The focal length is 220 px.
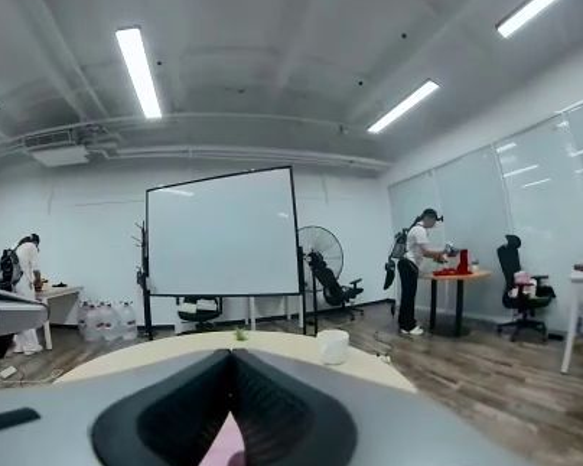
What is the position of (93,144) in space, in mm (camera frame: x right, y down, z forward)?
(-2820, -1393, 2239)

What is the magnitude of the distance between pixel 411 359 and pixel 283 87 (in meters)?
3.970

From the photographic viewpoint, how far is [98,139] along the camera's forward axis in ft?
7.548

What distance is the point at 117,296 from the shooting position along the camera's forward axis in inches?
100.58

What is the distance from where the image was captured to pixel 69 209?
2.421 metres

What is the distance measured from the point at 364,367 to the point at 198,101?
3.932 meters

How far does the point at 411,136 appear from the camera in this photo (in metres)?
3.839

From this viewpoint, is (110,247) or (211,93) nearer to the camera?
(110,247)

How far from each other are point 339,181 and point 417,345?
3145mm

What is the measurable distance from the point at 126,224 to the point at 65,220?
1167 millimetres

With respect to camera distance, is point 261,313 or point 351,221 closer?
point 261,313

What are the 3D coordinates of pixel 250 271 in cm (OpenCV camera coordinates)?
(-27.7, 27.0, 147.1)

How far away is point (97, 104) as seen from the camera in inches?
81.15

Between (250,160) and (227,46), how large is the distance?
6.126 feet

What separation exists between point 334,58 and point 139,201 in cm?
368.7

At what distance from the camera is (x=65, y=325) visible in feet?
6.899

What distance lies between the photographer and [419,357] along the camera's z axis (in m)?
1.979

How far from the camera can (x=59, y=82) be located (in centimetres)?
138.7

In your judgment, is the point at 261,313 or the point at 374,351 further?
the point at 261,313

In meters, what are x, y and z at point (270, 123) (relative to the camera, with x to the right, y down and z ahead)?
(-0.311, -2.000, 3.773)

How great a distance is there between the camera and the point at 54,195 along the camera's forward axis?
231.5cm

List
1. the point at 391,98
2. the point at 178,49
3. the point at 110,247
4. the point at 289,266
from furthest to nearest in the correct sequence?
the point at 391,98
the point at 110,247
the point at 178,49
the point at 289,266

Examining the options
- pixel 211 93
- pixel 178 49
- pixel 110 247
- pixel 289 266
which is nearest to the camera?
pixel 289 266
